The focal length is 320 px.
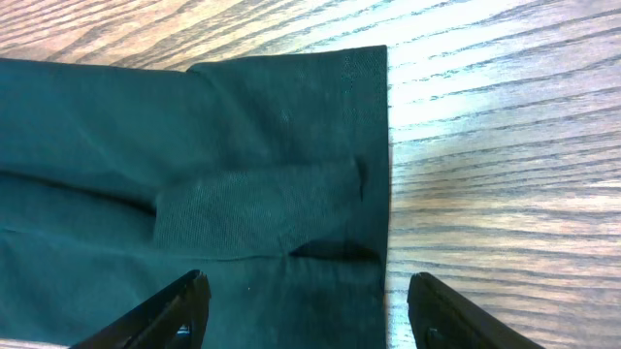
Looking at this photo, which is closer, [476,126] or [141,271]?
[476,126]

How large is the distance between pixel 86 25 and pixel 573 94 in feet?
0.866

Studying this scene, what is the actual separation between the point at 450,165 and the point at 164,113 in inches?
5.74

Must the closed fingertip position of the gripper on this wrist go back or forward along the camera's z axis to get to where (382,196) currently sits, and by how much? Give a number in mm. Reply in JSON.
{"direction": "forward", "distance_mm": 56}

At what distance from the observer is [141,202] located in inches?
7.33

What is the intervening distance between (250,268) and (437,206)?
9.9 centimetres

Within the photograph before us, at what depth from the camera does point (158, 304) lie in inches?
2.75

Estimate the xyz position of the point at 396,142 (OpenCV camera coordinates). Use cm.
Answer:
(4.2, -1.4, 14.9)

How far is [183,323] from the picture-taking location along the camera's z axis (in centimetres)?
7.9

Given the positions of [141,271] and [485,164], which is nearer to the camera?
[485,164]

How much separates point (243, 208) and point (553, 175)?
0.138 metres

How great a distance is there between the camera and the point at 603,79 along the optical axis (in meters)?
0.125

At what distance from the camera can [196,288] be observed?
0.283ft

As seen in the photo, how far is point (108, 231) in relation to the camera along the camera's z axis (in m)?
0.178

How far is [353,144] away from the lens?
6.03 inches

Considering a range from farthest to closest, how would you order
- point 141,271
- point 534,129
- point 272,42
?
point 141,271, point 272,42, point 534,129

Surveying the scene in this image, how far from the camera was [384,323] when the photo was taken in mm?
154

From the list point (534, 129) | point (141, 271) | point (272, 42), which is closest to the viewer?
point (534, 129)

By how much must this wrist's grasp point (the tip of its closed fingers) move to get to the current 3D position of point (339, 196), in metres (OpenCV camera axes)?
(0.015, -0.024, 0.055)

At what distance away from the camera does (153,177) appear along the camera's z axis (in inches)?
7.06

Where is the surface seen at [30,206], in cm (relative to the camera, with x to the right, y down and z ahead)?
(-17.1, 2.0, 19.2)

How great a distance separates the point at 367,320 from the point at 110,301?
0.157 m

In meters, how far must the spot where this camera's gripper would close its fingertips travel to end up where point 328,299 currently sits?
0.069

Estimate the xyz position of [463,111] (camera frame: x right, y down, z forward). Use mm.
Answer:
(70, -27, 140)

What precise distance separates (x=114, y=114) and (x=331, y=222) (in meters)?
0.135

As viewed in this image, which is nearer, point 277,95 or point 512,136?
point 512,136

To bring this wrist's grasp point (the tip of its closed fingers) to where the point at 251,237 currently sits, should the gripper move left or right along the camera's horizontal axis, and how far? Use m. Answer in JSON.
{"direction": "left", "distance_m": 0.027}
